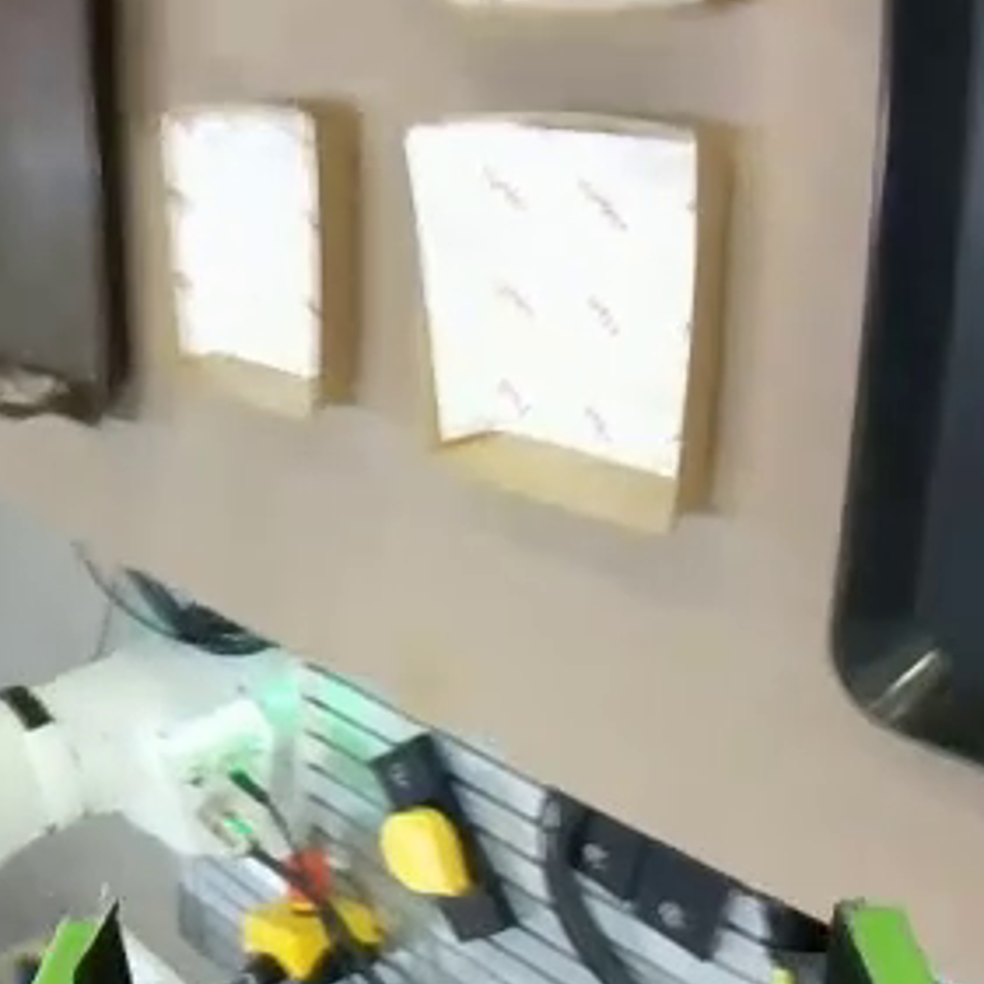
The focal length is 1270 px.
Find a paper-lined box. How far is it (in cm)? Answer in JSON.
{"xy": [569, 229], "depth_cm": 46.6}
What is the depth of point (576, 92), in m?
0.45
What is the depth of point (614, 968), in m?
0.78
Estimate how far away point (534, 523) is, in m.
0.53
